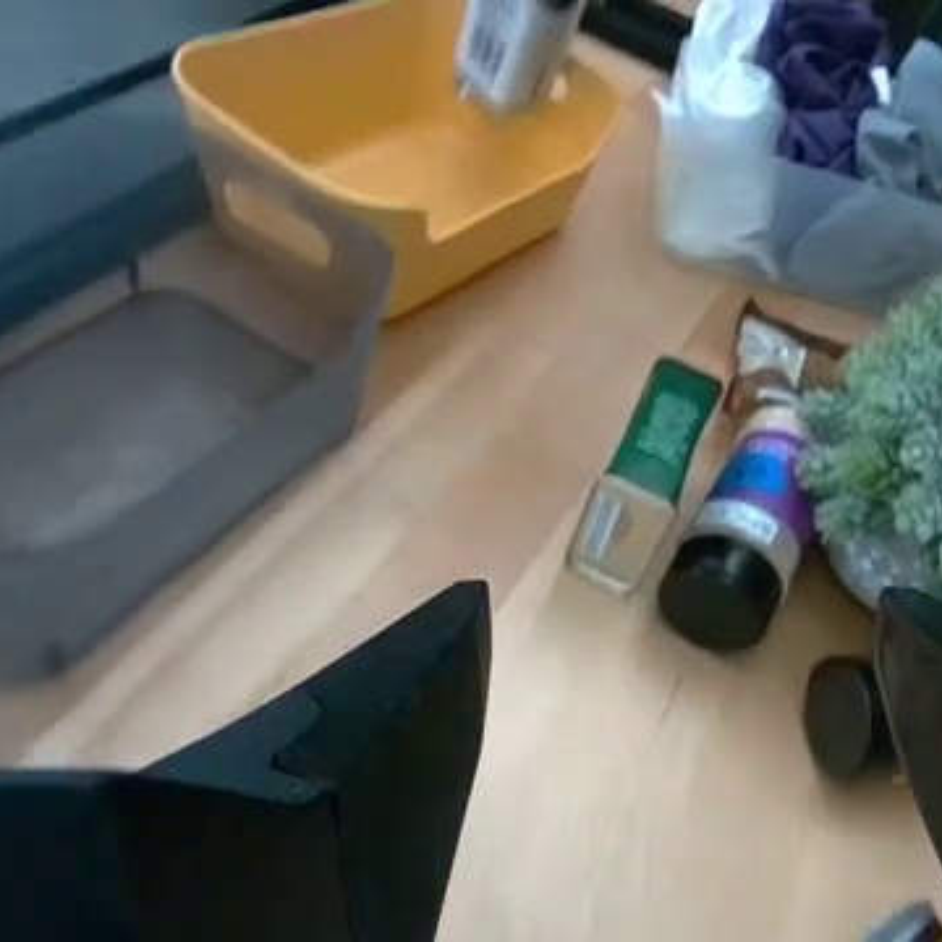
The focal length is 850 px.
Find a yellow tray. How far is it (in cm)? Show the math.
Position in the image: (320, 90)
Opposite edges: (195, 42), (557, 224)
Span in pixels = √((557 - 195)² + (224 - 42)²) = 405 px
Real span ≈ 19.5 cm
Distance from the camera = focal length · real span / span in pixels = 850 · 19.5 / 405 = 40.9 cm
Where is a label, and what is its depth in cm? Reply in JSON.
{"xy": [762, 472], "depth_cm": 35.1}
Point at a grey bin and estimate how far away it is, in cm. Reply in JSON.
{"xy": [22, 508], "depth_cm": 30.8}
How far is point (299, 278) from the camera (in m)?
0.375
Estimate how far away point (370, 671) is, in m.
0.079
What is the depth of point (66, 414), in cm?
33.7
